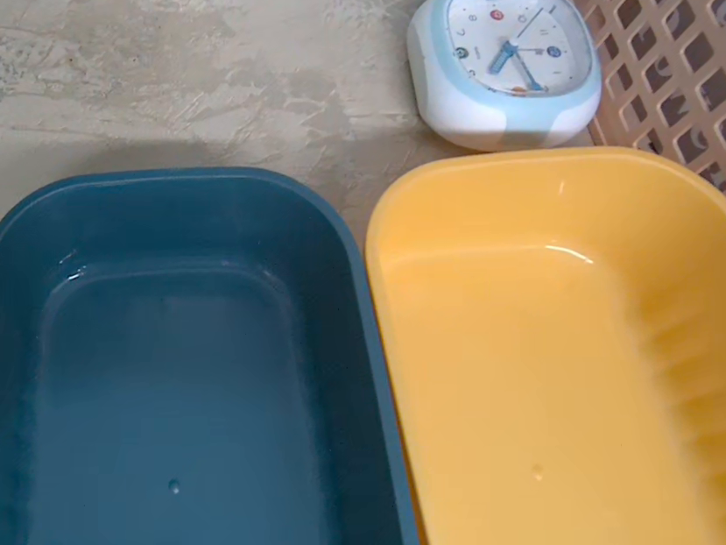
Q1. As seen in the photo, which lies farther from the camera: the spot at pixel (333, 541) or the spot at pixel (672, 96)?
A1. The spot at pixel (672, 96)

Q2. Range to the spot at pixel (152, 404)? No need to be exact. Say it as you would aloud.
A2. Ten inches

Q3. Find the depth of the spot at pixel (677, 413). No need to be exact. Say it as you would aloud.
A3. Thirteen inches

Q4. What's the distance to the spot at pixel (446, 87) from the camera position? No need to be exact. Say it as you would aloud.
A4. Fourteen inches

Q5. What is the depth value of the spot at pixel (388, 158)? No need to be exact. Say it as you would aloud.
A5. Fourteen inches

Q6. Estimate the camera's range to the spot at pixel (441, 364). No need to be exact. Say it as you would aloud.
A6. Twelve inches

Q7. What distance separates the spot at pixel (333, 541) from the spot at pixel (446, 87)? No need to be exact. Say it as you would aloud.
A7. Nine inches

